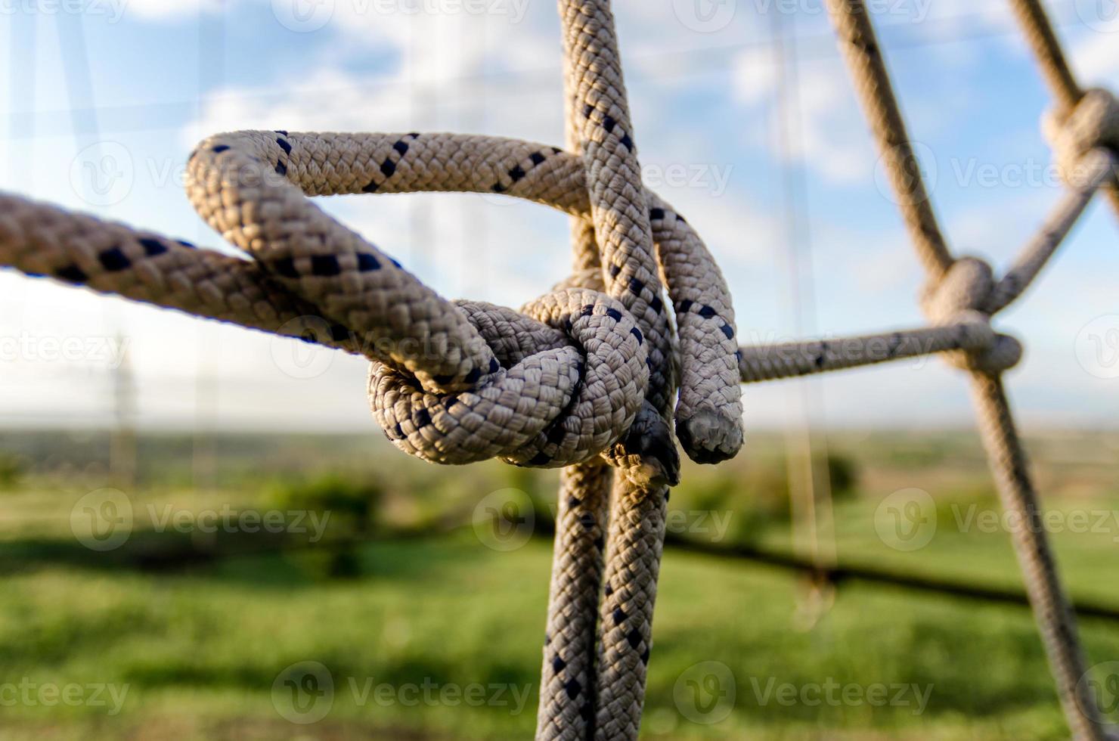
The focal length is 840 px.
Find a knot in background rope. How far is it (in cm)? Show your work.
Position in the image: (971, 317)
Endpoints: (950, 267), (995, 373)
Apparent size = sqrt((995 - 950)^2 + (373 - 267)^2) = 115 px
True size: about 4.6 cm
Depth = focal length * true size / apparent size = 840 * 4.6 / 115 = 33.6 cm
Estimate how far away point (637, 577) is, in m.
0.201
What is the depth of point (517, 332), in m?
0.186
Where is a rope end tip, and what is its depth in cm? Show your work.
Position in the image: (710, 437)
Endpoints: (676, 431), (741, 441)
Apparent size = sqrt((741 - 676)^2 + (441 - 431)^2) = 66 px
True size: about 1.4 cm
Depth = focal length * true size / apparent size = 840 * 1.4 / 66 = 17.8 cm
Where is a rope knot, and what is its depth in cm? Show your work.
Position in the image: (526, 387)
Endpoints: (382, 428), (647, 351)
Apparent size = sqrt((647 - 382)^2 + (428 - 351)^2) = 276 px
True size: about 5.8 cm
Depth = focal length * true size / apparent size = 840 * 5.8 / 276 = 17.7 cm
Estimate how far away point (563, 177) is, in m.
0.211
